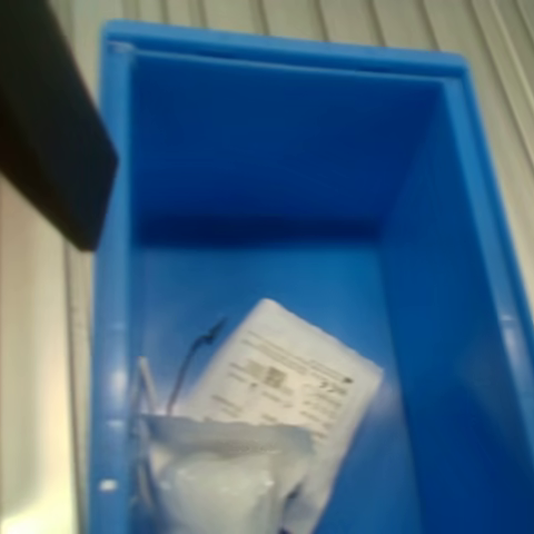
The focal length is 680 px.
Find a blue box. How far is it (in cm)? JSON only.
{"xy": [466, 278], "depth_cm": 27.4}
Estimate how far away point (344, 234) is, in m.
0.389
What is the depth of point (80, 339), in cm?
32.7
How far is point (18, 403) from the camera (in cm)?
30.7
